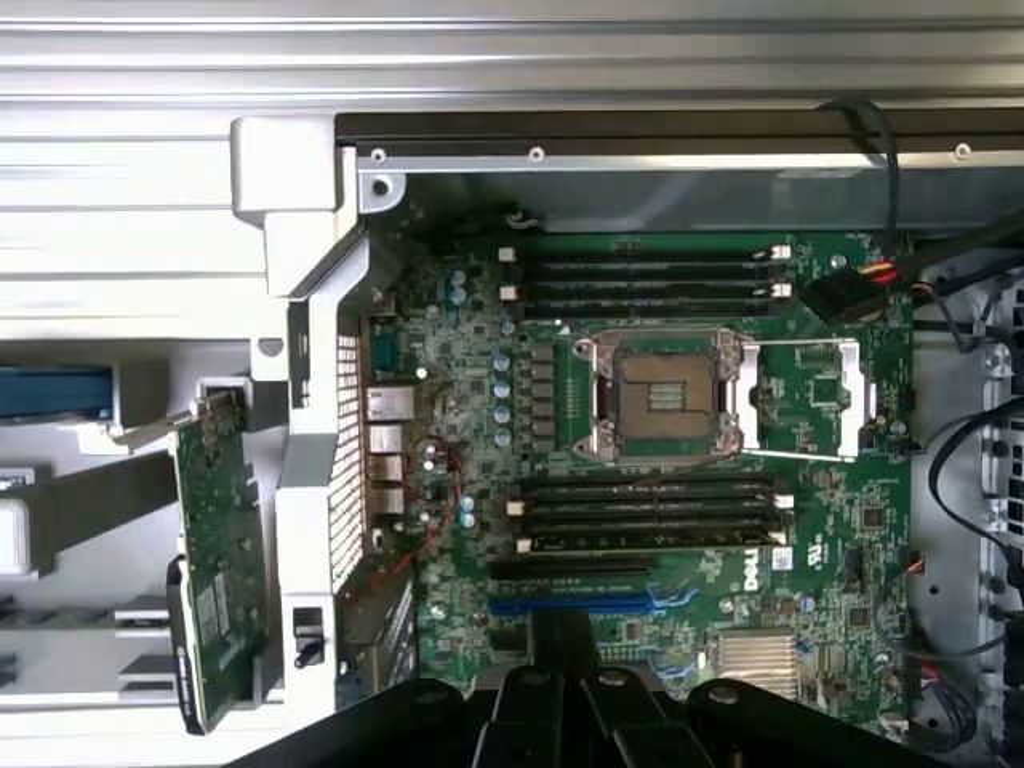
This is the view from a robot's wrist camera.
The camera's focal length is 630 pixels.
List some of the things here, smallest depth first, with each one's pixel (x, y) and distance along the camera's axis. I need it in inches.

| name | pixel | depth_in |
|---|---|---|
| black cable connector | [844, 295] | 8.5 |
| green circuit board card | [216, 588] | 12.1 |
| green computer motherboard | [655, 436] | 13.8 |
| silver heatsink | [764, 658] | 14.0 |

